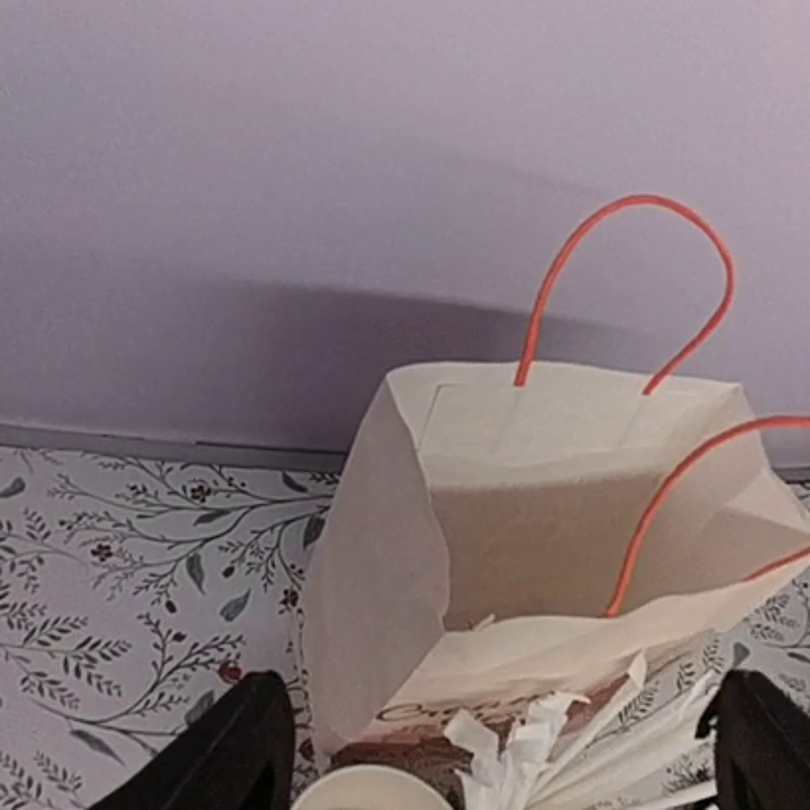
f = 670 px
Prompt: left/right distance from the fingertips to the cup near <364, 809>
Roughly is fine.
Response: Relative to the jaws, the side-to-side position of the cup near <364, 809> is 6 cm left.

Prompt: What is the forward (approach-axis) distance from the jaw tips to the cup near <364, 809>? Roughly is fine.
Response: Looking down the gripper's axis, the fingertips are behind the cup near <364, 809> by 9 cm.

